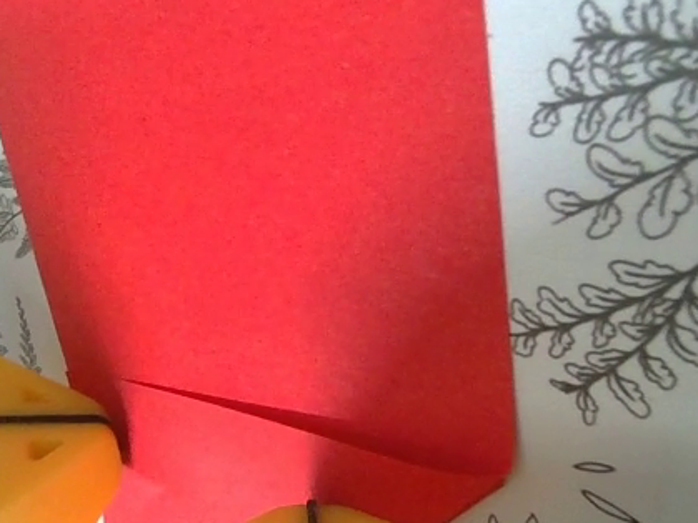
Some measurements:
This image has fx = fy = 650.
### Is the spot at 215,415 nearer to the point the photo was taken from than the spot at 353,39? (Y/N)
N

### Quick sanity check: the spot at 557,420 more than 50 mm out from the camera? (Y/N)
Y

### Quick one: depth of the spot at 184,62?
84 mm

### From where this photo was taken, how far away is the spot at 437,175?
67 mm

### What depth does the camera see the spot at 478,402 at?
72 mm

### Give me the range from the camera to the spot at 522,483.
71 mm

